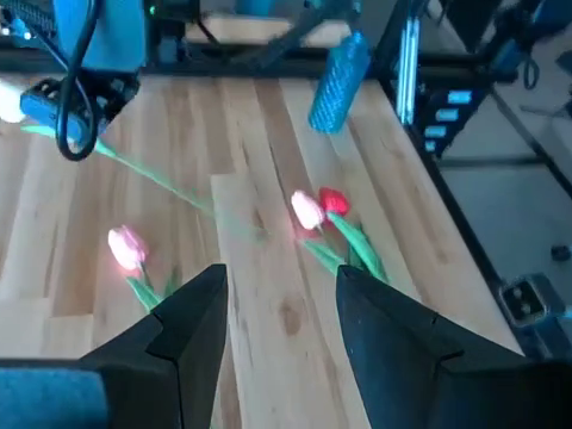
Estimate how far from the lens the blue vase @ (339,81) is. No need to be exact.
53 centimetres.
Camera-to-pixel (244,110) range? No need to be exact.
58 centimetres.
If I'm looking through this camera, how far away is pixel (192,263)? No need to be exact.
41 centimetres.
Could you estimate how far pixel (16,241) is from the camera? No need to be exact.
38 centimetres.
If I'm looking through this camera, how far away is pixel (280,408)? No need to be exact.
35 centimetres.
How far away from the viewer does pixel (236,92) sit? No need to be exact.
60 centimetres.
